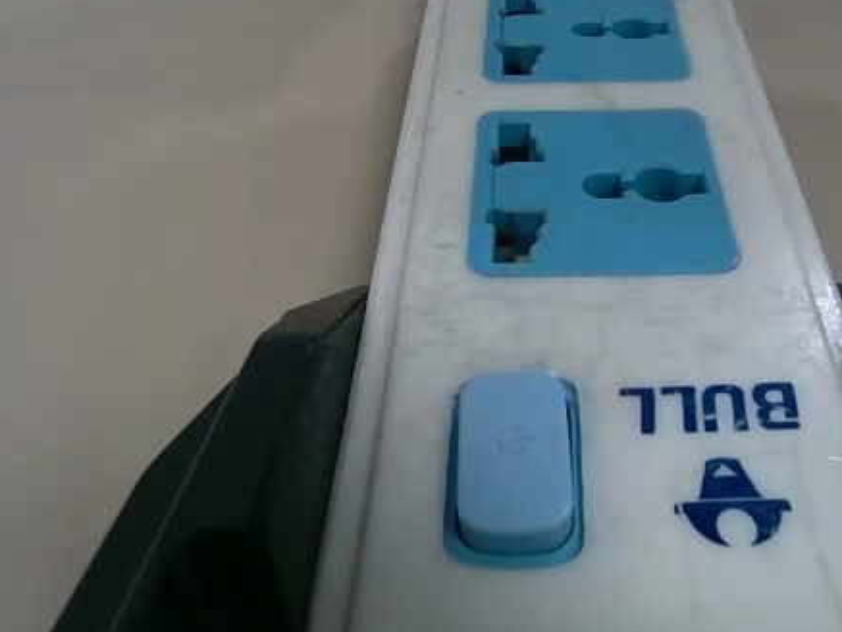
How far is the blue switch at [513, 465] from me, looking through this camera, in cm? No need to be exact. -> It's 7 cm away.
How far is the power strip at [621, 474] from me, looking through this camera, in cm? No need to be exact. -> It's 7 cm away.
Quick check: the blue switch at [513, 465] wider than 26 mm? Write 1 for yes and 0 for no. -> 0
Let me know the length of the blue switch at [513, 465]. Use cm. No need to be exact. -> close to 2 cm
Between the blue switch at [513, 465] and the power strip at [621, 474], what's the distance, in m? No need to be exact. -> Roughly 0.01 m in a straight line.
